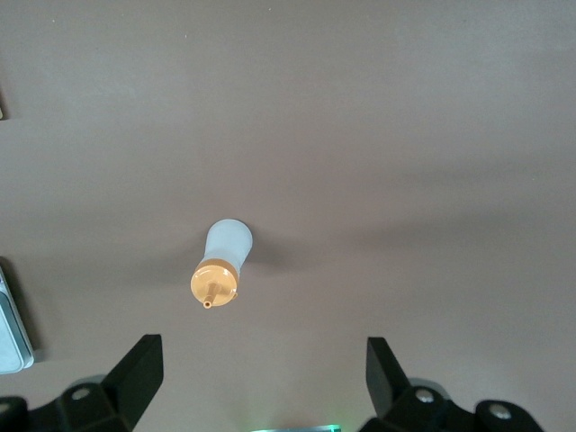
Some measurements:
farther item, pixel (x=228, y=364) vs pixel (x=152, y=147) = pixel (x=228, y=364)
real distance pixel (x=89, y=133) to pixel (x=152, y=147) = 4 inches
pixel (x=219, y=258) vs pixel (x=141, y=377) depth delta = 11 inches
